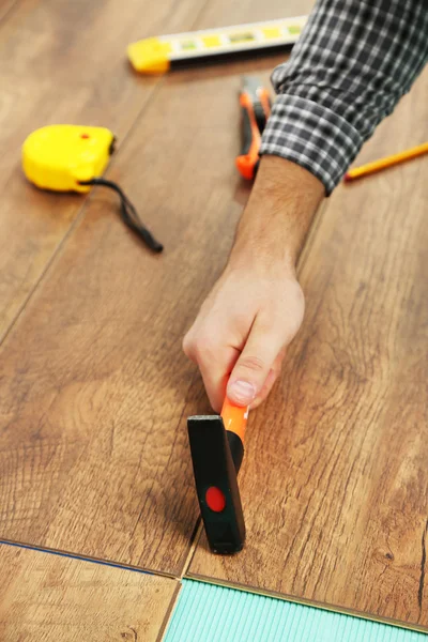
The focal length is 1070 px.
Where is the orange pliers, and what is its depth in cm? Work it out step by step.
Pixel: (251, 124)
Endpoints: (247, 179), (256, 78)
Apparent size = √((256 - 247)² + (179 - 78)²) = 101 px
Actual size ≈ 12.0 cm
Distance = focal length · actual size / apparent size = 1070 · 12.0 / 101 = 127.1 cm
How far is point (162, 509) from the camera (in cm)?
93.5
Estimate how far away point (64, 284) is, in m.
1.123
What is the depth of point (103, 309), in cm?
109.5
